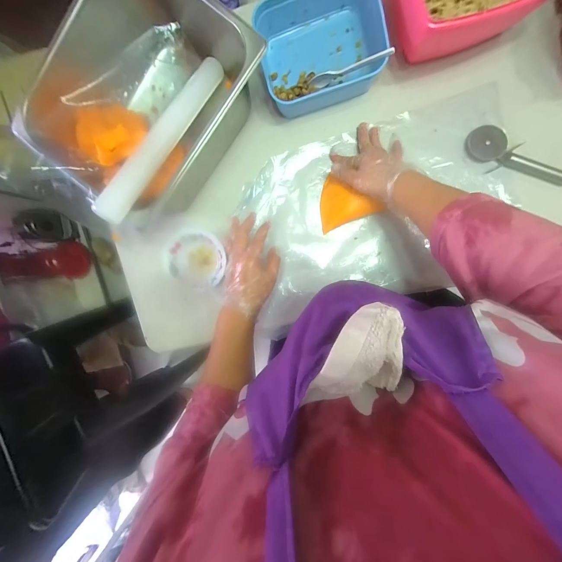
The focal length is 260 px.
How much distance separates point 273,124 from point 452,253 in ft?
1.27

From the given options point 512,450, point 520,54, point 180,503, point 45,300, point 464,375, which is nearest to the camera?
point 512,450

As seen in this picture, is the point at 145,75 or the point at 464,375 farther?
the point at 145,75

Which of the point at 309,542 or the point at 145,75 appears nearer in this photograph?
the point at 309,542

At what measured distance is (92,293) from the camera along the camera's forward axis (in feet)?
4.30

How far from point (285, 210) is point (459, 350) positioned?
0.40 m

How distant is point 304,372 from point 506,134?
54.9 cm

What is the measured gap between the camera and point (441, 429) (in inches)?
5.89

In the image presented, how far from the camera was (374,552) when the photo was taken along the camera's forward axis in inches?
4.78

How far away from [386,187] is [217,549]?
1.412ft

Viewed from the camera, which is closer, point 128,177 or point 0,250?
point 128,177

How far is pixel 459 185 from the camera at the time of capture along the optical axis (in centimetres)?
47.1

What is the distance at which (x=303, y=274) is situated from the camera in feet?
1.68

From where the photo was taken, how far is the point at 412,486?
0.436 feet

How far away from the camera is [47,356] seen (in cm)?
57.3

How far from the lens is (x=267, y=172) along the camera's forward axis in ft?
1.64

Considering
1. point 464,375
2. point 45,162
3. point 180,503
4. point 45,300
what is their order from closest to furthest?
point 464,375
point 180,503
point 45,162
point 45,300

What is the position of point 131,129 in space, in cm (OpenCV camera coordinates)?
(-26.6, -26.9, 46.3)

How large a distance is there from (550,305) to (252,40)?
1.500 feet

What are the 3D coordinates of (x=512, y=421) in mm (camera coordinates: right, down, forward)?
(119, 72, 133)

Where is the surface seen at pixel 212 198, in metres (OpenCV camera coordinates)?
(-0.137, -0.164, 0.519)

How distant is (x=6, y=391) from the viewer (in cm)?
45.5
